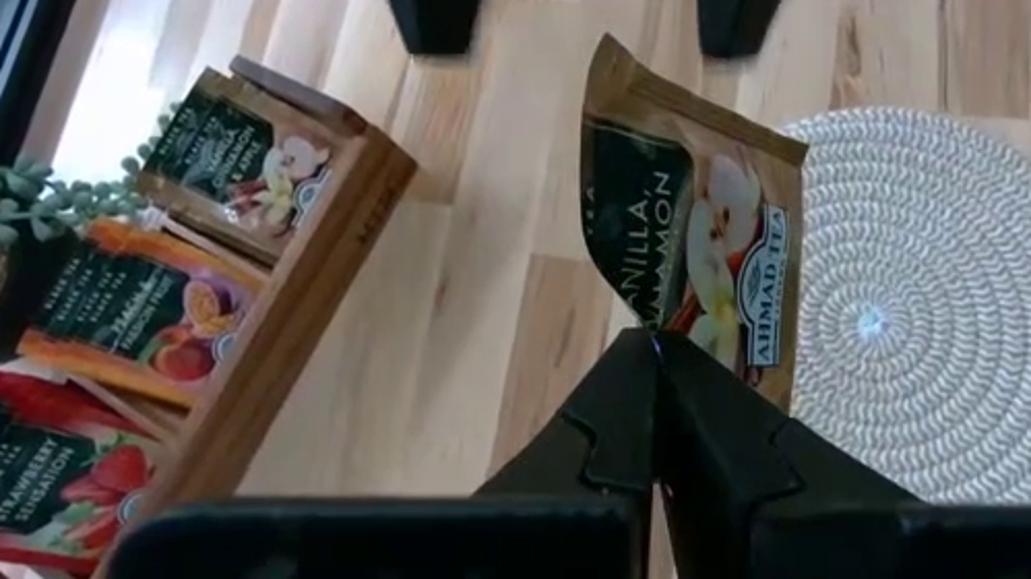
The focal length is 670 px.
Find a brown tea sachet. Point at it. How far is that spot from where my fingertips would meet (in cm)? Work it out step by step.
Where the fingertips would meet: at (664, 367), depth: about 11.0 cm
Brown tea sachet: at (236, 170), depth: about 29.8 cm
Ahead = object depth - fingertip depth = 29.8 - 11.0 = 18.8 cm
Right of the fingertips: about -17.4 cm
Down from the fingertips: about -5.5 cm
Distance = sqrt(ahead^2 + right^2 + down^2) = sqrt(18.8^2 + (-17.4)^2 + (-5.5)^2) = 26.2 cm
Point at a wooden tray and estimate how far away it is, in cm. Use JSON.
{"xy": [228, 422], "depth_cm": 29.7}
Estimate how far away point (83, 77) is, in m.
0.393
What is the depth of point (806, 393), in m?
0.282
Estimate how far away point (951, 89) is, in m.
0.311
